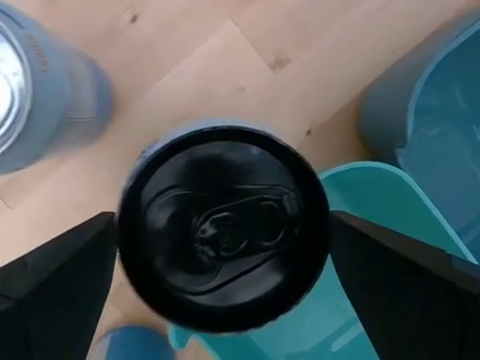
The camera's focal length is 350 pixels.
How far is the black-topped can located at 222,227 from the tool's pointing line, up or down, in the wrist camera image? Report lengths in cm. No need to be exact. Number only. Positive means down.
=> -1
